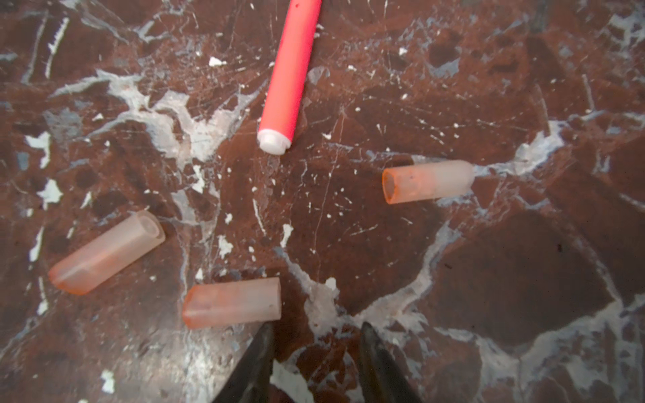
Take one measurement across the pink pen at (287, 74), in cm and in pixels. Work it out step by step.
Physical span ≈ 1.5 cm
Opposite edges: (273, 71), (305, 79)
Span in the image = √((305 - 273)² + (79 - 71)²) = 33 px
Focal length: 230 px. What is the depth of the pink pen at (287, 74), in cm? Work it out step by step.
Depth = focal length × physical span / span in the image = 230 × 1.5 / 33 = 10.5 cm
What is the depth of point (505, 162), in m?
0.115
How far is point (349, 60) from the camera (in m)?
0.120
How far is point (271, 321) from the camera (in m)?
0.099
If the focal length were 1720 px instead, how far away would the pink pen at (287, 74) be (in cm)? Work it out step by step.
Depth = focal length × physical span / span in the image = 1720 × 1.5 / 33 = 78.2 cm
